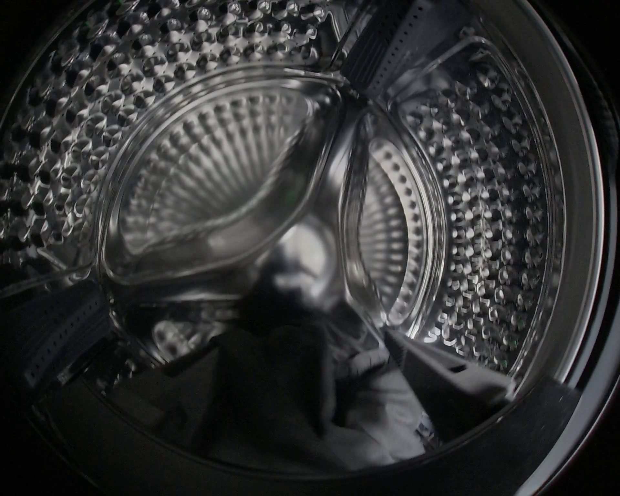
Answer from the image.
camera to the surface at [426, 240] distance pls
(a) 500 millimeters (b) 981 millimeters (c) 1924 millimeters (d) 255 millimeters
d
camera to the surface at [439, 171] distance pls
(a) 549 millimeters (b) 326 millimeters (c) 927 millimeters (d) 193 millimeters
d
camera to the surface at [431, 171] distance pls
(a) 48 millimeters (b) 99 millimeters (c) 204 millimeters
c
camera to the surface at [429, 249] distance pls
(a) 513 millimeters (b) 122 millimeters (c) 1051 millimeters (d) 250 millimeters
d
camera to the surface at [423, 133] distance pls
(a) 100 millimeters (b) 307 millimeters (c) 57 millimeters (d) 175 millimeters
d
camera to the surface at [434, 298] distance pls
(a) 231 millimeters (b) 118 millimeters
a
